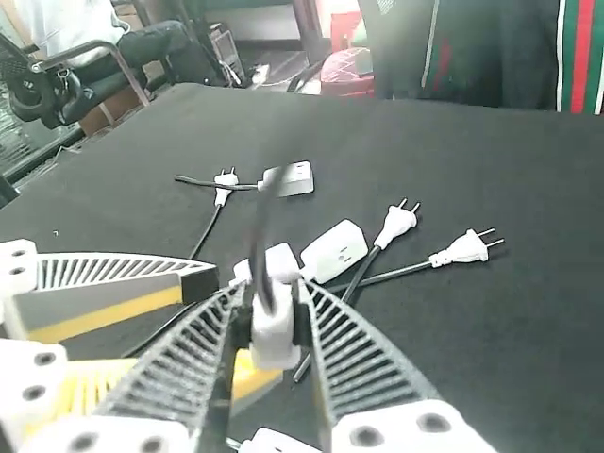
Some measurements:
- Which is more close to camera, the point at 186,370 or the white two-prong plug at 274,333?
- The nearer one is the point at 186,370.
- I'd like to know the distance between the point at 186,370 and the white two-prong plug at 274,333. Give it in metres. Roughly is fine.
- About 0.03 m apart.
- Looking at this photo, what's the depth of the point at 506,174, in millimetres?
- That's 356 mm.
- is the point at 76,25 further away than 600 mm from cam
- Yes
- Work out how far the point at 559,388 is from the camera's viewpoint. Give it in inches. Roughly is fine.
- It's roughly 9 in from the lens.
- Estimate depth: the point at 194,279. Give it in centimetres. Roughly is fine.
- Approximately 17 cm.
